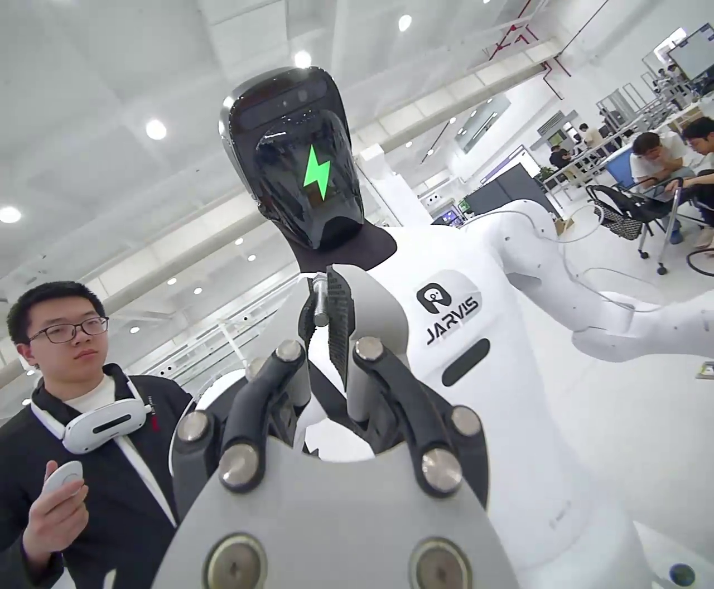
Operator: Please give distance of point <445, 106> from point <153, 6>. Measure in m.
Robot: around 4.659 m
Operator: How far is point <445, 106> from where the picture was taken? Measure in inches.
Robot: around 193.5 in
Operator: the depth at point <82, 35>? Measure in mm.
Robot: around 2110 mm
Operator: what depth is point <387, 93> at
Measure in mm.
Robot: around 4791 mm
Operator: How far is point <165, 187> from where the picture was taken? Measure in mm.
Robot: around 3892 mm
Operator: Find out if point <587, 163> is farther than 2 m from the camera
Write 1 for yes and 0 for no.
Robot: 1
